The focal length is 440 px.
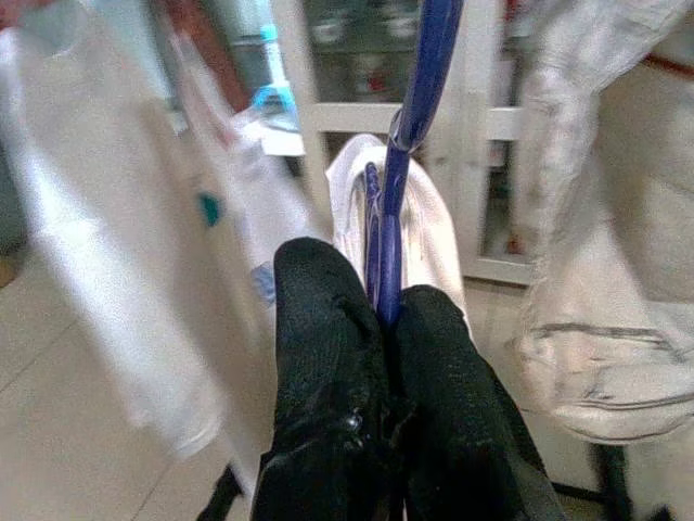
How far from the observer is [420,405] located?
0.06 metres

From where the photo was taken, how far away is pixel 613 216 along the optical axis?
377 millimetres

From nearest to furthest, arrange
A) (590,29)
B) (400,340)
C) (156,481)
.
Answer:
(400,340), (590,29), (156,481)

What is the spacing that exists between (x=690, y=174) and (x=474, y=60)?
1.909ft

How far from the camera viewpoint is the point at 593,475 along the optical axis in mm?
846

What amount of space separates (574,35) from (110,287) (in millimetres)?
357

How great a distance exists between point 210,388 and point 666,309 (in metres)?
0.38

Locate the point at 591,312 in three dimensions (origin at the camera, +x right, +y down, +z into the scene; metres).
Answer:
(0.213, 0.049, 0.381)

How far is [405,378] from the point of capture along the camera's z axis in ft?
0.23

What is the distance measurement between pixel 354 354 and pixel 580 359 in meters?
0.37

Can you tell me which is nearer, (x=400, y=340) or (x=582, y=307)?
(x=400, y=340)

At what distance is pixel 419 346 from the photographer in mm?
73

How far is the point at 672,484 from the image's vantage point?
2.661ft

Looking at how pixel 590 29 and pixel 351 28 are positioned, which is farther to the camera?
pixel 351 28

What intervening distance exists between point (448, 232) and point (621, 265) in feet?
1.04

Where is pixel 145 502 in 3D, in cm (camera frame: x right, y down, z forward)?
(-40.7, 49.5, 88.2)

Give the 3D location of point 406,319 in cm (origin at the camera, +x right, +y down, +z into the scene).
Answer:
(1.1, 1.2, 8.1)

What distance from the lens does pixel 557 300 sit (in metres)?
0.39

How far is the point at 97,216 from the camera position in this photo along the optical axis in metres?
0.30

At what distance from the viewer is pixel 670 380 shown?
323 millimetres

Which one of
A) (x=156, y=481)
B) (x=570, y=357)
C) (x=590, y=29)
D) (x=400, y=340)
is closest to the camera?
(x=400, y=340)

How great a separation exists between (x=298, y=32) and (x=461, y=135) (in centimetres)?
39.6
